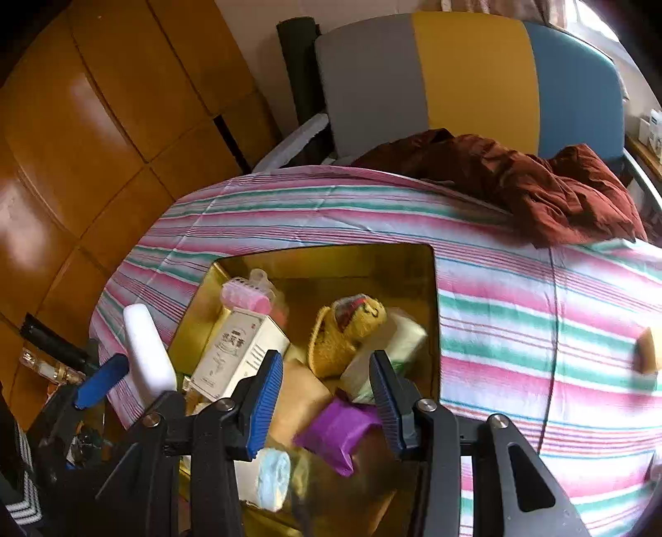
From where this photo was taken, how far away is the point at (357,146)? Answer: The camera is 85.6 cm from the point at (357,146).
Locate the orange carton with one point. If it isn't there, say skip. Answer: skip
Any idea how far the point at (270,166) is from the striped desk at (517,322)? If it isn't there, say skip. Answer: Roughly 68.5 cm in a straight line.
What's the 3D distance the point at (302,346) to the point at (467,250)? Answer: I'd say 21.9 cm.
